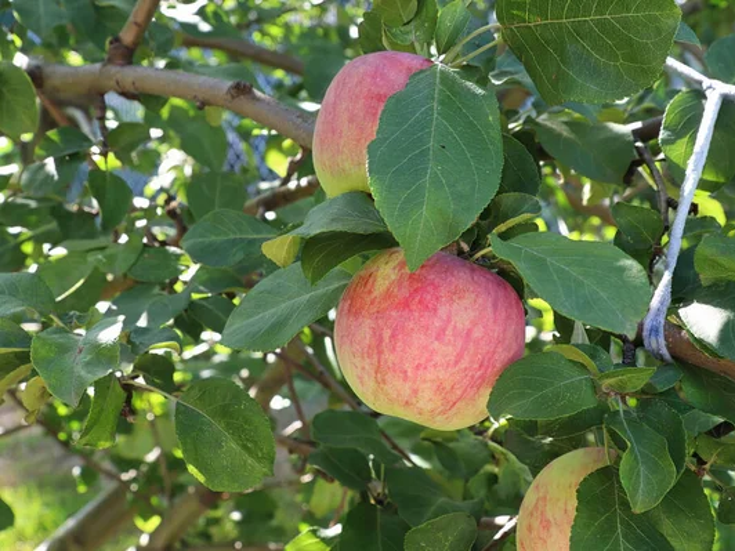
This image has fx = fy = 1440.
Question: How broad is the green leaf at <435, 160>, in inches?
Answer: 2.0 inches

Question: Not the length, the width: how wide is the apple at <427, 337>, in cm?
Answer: 7.6 centimeters

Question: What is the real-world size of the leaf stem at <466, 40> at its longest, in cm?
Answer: 2.8 centimeters

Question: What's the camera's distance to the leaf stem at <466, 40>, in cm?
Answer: 61.0 centimeters

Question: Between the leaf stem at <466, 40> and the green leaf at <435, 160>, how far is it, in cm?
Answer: 7.9 centimeters

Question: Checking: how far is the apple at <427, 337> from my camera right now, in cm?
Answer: 57.6 centimeters

